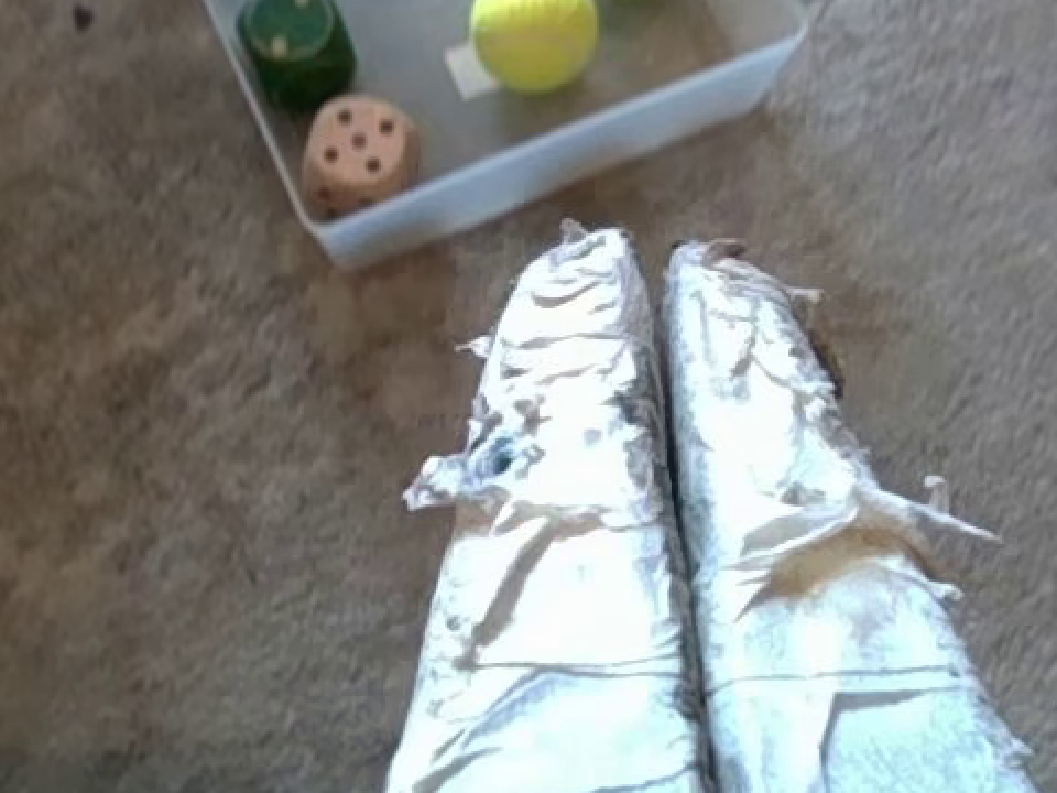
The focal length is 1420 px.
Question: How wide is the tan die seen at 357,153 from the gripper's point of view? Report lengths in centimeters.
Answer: That'd be about 6 cm.

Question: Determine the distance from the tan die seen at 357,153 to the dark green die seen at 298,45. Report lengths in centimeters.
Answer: Roughly 7 cm in a straight line.

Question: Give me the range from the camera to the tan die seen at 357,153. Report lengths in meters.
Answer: 0.69 m from the camera.

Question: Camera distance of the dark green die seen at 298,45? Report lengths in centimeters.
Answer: Looks like 71 cm.

